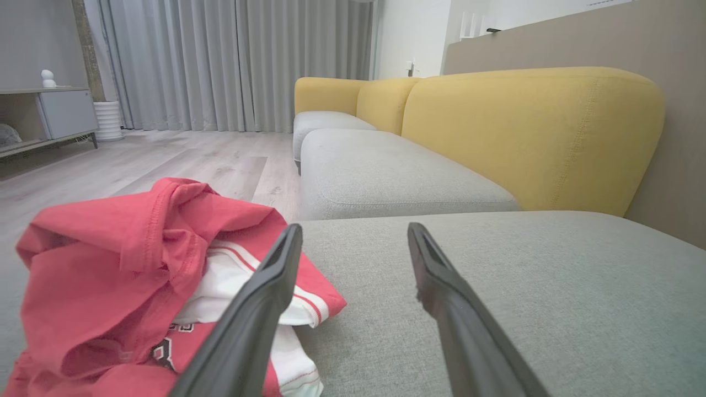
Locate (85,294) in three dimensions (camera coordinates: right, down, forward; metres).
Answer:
(-0.167, 0.052, 0.160)

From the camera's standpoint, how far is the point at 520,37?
3.780ft

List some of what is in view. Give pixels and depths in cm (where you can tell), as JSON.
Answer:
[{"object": "yellow backrest", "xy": [524, 132], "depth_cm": 76.3}, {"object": "garment", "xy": [127, 276]}]

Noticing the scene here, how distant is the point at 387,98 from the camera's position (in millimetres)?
1846

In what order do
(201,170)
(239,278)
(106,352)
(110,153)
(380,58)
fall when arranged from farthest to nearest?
(380,58) > (110,153) > (201,170) > (239,278) > (106,352)

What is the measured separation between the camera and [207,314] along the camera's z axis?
185 millimetres

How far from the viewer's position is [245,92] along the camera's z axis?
3214mm

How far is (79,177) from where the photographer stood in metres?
1.56

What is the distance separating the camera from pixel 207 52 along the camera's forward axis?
2975 millimetres

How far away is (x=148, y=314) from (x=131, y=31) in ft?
12.97

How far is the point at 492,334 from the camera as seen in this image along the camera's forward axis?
0.06m

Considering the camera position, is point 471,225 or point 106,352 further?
point 471,225

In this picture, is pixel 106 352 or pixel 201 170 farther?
pixel 201 170

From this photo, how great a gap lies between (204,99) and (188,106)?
0.698ft

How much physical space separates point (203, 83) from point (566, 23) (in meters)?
3.39

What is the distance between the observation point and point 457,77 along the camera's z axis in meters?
1.17

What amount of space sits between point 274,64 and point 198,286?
3570 mm

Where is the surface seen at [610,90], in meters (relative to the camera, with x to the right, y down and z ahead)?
(0.598, -0.282, 0.597)
